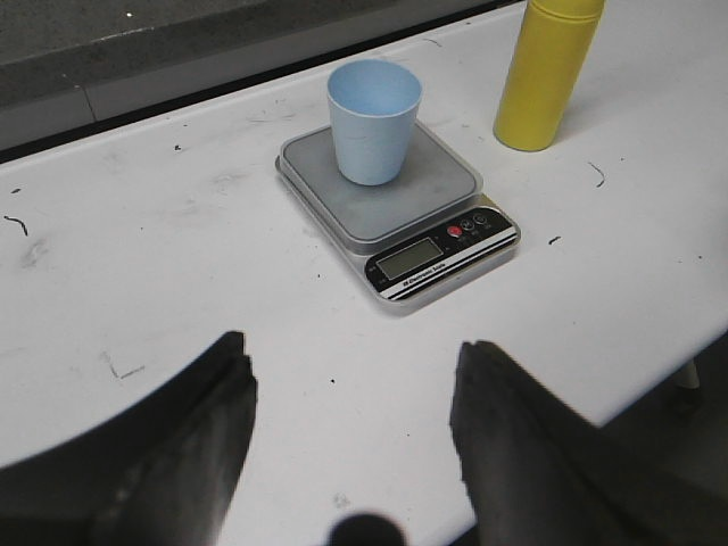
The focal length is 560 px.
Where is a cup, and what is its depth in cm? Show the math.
Location: (375, 96)
Edge pixels: (374, 59), (374, 184)
Span in pixels = 184 - 59 = 125 px
True span ≈ 10.0 cm
Distance = focal length · true span / span in pixels = 560 · 10.0 / 125 = 44.8 cm
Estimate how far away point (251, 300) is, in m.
0.443
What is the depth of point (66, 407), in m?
0.381
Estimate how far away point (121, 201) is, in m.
0.508
